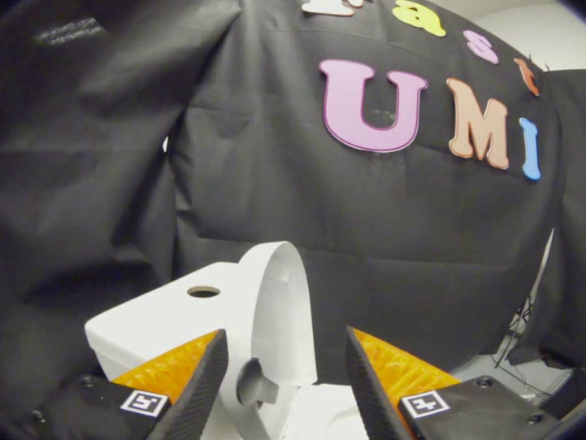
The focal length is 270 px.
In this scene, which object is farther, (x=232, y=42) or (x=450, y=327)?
(x=450, y=327)

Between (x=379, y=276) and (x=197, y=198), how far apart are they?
529 millimetres

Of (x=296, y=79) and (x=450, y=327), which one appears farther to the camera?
(x=450, y=327)

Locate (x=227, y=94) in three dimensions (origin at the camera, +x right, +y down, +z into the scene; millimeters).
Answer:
(-170, -373, 605)

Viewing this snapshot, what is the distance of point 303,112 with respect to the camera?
63.8cm

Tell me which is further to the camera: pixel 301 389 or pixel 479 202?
pixel 479 202

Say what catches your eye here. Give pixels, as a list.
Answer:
- white toilet (289, 432)
- tank (168, 319)

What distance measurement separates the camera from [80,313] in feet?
0.95

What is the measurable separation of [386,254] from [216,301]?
50.7 centimetres

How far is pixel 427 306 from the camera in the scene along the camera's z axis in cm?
71.0

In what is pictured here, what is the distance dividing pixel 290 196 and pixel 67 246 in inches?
19.83

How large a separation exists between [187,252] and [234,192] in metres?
0.20

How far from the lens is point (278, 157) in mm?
645

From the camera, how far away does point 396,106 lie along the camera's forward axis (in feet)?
2.09

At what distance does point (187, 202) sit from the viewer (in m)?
0.60

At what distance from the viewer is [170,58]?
0.41 m

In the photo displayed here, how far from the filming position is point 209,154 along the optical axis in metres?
0.61

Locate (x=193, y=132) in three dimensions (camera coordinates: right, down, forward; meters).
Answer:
(-0.244, -0.248, 0.595)
